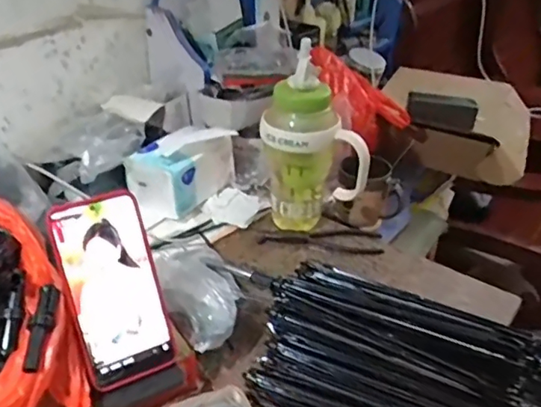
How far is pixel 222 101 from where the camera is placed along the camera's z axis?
2.796 feet

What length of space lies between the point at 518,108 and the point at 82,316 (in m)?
1.082

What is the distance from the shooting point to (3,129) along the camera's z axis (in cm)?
76.5

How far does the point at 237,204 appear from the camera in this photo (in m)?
0.817

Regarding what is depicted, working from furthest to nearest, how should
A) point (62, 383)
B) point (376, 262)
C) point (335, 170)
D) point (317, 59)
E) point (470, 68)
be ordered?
point (470, 68) → point (317, 59) → point (335, 170) → point (376, 262) → point (62, 383)

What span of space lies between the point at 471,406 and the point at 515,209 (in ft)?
3.425

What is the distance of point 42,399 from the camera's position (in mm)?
433

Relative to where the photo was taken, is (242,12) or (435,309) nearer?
(435,309)

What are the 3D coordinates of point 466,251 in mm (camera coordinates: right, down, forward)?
(593, 143, 1634)

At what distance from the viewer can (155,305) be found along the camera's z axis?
489 millimetres

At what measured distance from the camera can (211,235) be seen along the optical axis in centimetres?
77.8

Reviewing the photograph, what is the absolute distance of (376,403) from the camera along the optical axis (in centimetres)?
51.6

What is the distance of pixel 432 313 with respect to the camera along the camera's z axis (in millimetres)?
590

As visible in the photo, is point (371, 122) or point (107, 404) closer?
point (107, 404)

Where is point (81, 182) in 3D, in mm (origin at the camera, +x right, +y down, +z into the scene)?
(-257, -29, 737)

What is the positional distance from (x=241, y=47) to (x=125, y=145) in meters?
0.307

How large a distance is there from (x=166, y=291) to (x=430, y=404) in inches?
11.14

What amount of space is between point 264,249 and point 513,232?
1006 millimetres

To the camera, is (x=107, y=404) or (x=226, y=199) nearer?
(x=107, y=404)

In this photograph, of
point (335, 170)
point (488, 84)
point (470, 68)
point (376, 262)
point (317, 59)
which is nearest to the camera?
point (376, 262)

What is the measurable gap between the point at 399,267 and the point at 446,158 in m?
0.443

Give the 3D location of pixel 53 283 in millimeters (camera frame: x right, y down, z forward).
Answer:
(-187, 69, 466)

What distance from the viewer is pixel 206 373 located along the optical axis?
1.855 feet
